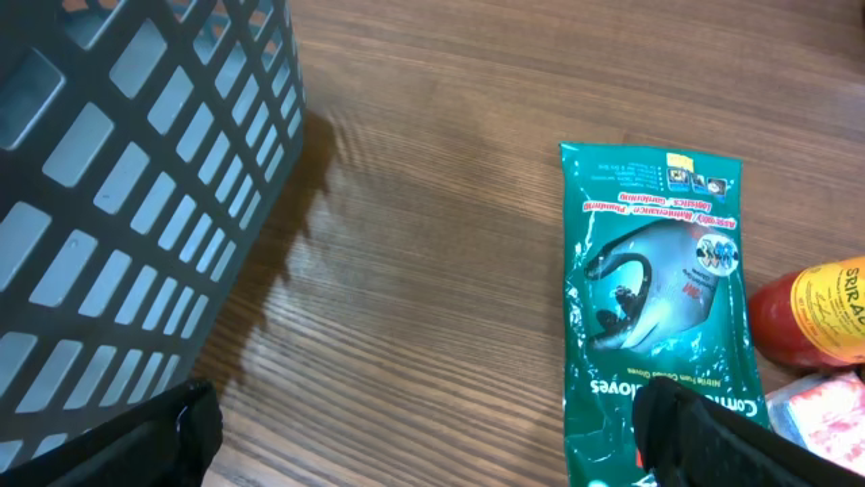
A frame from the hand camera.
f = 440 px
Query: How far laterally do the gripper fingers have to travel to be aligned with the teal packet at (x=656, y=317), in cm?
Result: Right 15.2 cm.
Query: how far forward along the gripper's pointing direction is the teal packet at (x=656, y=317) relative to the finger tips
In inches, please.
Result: 6.9 in.
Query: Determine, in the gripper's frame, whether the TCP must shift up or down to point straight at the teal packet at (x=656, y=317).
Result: Down.
